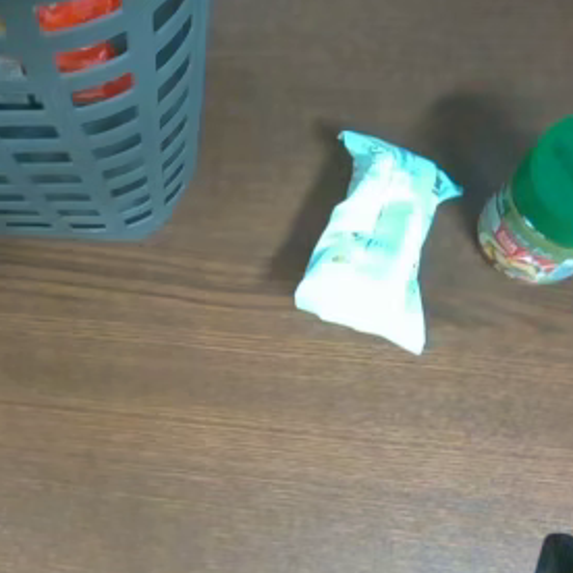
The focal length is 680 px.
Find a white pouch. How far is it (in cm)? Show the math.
Location: (360, 291)
Edges: (357, 328), (407, 152)
Apparent size = sqrt((407 - 357)^2 + (328 - 152)^2) = 183 px
True size: about 10.6 cm
Depth = focal length * true size / apparent size = 680 * 10.6 / 183 = 39.4 cm
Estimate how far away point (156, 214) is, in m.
0.386
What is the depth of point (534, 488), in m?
0.372
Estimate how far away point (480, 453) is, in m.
0.378
